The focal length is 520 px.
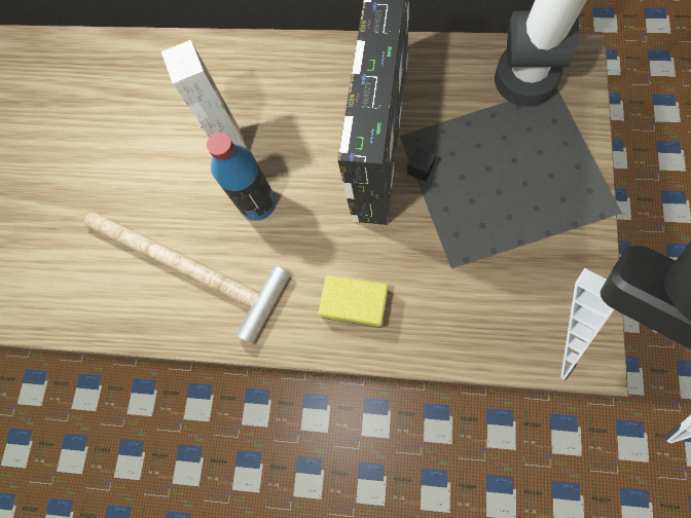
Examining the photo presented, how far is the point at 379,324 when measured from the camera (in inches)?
27.27

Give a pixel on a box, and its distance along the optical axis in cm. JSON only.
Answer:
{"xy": [374, 109], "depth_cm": 60.3}

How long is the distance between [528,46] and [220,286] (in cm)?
53.6

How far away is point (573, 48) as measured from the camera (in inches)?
27.20

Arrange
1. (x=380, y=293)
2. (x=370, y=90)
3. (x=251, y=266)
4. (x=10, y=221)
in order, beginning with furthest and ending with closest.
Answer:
(x=10, y=221) → (x=251, y=266) → (x=380, y=293) → (x=370, y=90)

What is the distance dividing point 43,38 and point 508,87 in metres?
0.808

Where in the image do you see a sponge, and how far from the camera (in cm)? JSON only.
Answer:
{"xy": [354, 301], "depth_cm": 70.4}

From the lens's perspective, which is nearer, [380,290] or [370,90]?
[370,90]

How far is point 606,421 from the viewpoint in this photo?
1.329 meters

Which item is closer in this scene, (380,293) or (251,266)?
(380,293)

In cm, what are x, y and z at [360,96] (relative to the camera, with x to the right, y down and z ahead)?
(1.8, -19.2, 61.1)

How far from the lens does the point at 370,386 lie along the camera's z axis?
4.646 ft

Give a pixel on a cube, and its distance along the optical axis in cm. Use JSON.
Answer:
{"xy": [421, 164], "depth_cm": 75.2}

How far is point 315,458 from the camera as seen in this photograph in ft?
4.513

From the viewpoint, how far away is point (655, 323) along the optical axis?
338 millimetres

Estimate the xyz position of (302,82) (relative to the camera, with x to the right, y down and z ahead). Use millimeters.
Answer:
(-70, -289, 853)

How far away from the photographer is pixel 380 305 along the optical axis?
0.698m

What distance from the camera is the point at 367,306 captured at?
0.700 m

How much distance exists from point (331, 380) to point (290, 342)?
0.740 meters

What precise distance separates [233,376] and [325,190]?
2.784ft
